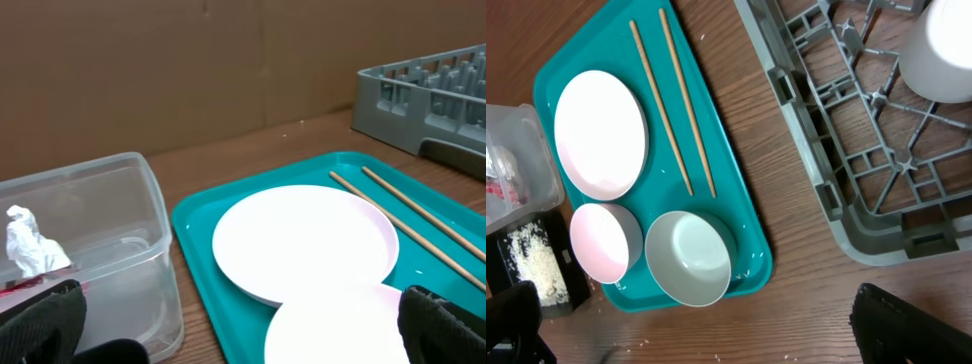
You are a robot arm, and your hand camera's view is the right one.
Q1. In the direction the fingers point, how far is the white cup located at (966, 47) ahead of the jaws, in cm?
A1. The white cup located at (966, 47) is 11.6 cm ahead.

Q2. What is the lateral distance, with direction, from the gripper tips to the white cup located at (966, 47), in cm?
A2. Maybe 14.3 cm right.

